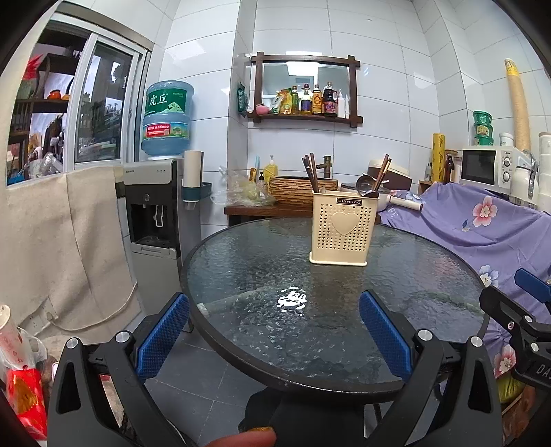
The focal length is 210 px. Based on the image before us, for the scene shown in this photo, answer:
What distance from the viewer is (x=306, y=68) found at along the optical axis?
3.823ft

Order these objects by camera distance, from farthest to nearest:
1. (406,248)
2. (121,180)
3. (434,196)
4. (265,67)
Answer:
1. (265,67)
2. (434,196)
3. (121,180)
4. (406,248)

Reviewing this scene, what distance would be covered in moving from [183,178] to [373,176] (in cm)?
106.5

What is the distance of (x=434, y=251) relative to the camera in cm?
52.4

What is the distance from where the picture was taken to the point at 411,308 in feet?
0.95

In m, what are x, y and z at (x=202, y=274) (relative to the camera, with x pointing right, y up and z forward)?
(-0.145, -0.087, 0.400)

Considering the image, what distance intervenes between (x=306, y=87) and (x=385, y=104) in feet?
1.92

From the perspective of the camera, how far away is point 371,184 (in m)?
0.44

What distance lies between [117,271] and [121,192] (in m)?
0.40

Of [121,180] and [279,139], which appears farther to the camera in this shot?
[279,139]

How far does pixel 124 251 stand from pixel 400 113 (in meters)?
1.98

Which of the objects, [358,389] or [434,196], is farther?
[434,196]

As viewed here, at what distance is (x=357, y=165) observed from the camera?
1.33 m

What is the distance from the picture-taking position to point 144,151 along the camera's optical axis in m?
0.86

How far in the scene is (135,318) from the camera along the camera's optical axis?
37.66 inches

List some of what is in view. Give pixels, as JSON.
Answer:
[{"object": "grey water machine", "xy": [157, 213]}, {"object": "big blue water bottle", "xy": [168, 119]}]

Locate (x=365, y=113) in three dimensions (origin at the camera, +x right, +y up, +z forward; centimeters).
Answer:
(63.4, 82.1, 121.4)

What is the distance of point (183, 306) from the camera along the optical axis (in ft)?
0.34
